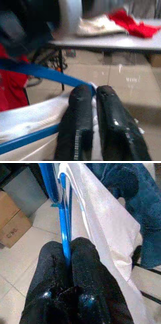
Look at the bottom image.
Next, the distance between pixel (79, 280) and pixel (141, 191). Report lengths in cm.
Around 44.5 cm.
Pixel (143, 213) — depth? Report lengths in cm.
Somewhere near 50.9 cm.
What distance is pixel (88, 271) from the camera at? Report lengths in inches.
2.7 in.
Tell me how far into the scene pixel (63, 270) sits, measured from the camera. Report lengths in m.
Around 0.071 m.
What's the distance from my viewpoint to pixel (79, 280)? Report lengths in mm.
Depth: 66 mm.
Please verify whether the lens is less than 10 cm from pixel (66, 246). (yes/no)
Yes
